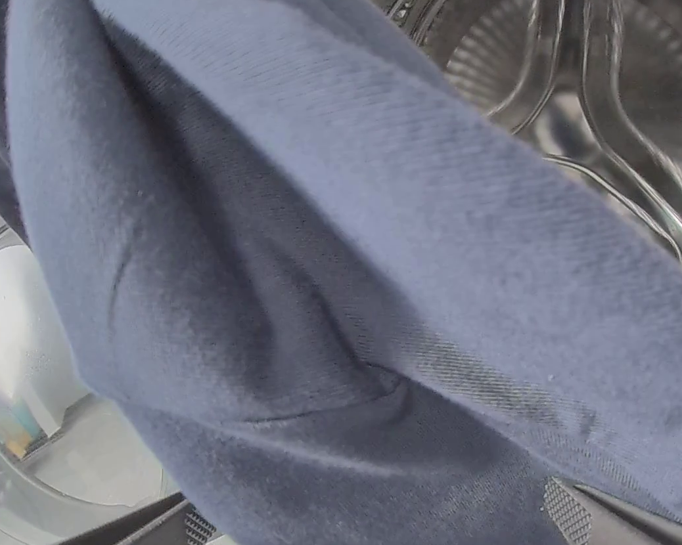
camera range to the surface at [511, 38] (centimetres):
34.6
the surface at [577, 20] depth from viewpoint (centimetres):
28.4
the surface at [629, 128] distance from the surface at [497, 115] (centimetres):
16.5
